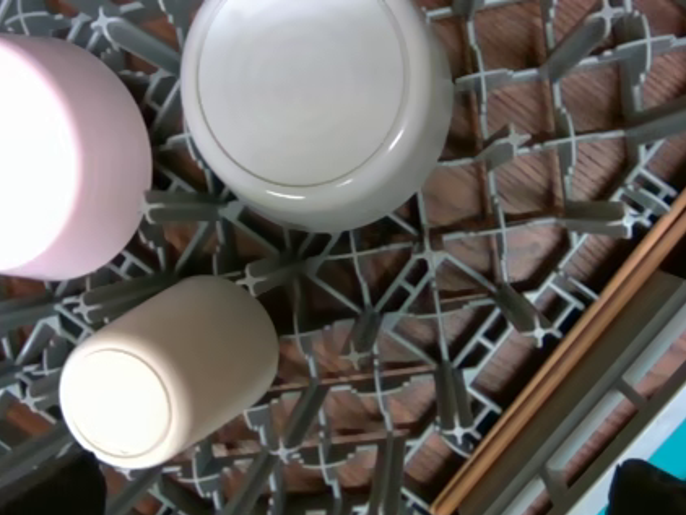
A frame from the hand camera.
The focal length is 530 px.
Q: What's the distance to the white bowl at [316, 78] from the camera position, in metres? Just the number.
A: 0.198
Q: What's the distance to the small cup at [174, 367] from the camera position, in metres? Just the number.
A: 0.202
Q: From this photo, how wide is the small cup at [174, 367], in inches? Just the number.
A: 2.4
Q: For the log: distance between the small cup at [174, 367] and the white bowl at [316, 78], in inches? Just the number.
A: 4.8
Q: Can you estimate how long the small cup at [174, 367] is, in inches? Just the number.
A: 4.1
